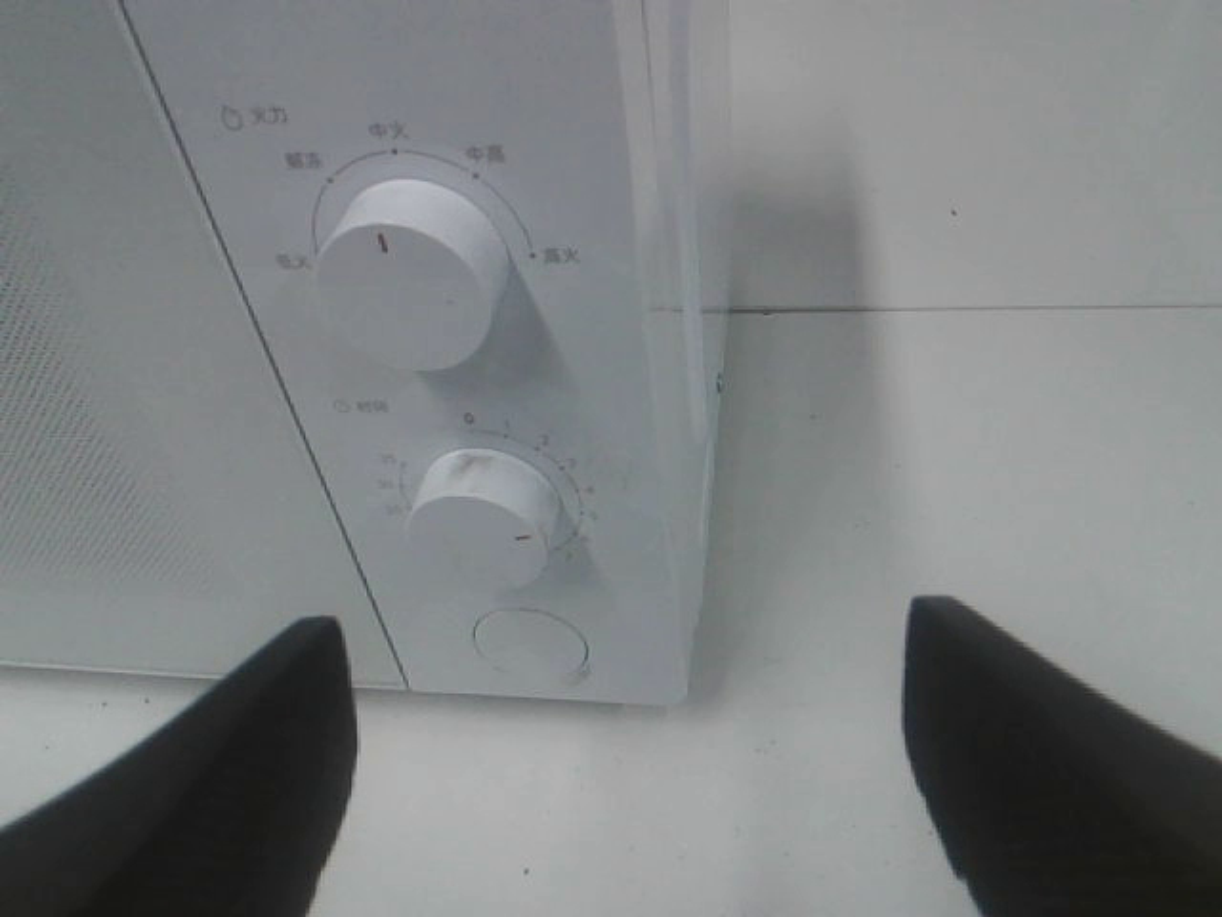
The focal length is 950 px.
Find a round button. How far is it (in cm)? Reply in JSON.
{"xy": [529, 642], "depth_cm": 28.3}
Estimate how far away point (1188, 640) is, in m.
0.337
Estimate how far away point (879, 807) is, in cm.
29.2
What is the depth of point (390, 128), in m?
0.187
